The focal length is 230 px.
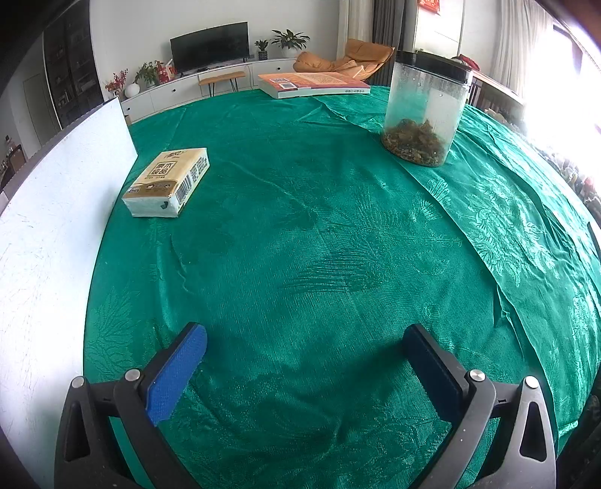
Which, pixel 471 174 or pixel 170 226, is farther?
pixel 471 174

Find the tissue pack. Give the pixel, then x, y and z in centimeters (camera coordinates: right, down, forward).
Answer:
[169,182], at (-10.6, -5.9, 15.3)

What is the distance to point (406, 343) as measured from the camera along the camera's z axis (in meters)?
0.10

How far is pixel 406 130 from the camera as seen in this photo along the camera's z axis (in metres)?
0.20

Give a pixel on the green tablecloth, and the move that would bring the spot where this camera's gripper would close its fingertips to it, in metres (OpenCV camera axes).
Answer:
(337,233), offset (0.023, -0.051, 0.023)

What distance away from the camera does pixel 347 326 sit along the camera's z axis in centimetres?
11.6

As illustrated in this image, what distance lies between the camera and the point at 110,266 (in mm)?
136

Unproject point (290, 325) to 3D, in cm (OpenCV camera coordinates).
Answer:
(-0.7, 3.4, 11.6)

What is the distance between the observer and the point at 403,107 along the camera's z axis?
180 millimetres

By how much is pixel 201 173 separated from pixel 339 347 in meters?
0.18

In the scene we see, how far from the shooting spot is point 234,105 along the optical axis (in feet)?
1.11

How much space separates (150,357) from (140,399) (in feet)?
0.21

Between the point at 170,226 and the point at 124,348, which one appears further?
the point at 170,226

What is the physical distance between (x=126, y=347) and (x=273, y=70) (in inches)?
110.15

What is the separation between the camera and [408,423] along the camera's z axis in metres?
0.08

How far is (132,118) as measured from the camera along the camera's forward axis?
1.74 m

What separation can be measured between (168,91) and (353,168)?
273.3 cm

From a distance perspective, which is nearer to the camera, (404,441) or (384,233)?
(404,441)

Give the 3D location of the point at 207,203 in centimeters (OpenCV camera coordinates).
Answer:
(-7.8, -4.4, 17.3)
